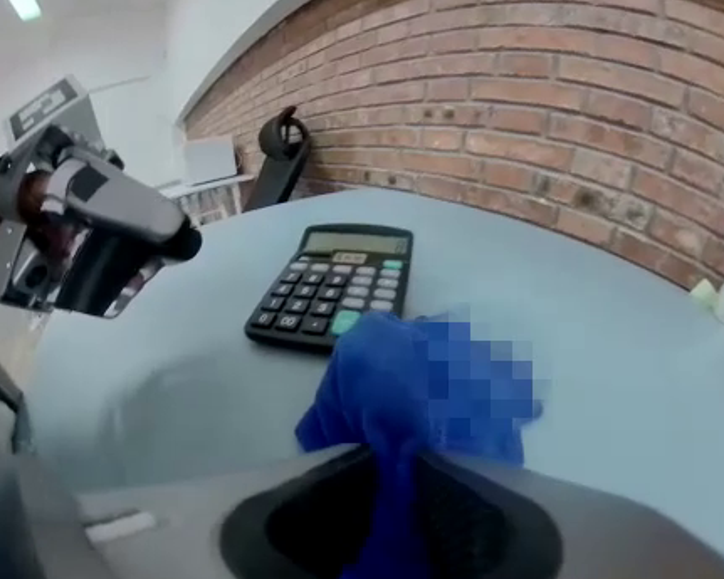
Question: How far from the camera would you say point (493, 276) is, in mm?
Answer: 285 millimeters

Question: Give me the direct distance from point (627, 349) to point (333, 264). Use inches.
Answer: 11.8 inches

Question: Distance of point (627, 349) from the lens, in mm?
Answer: 163 millimeters

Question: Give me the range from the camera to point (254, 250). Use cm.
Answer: 37.3 centimeters

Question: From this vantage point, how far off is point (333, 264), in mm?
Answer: 234 millimeters

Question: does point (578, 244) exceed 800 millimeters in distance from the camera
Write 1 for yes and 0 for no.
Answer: 0

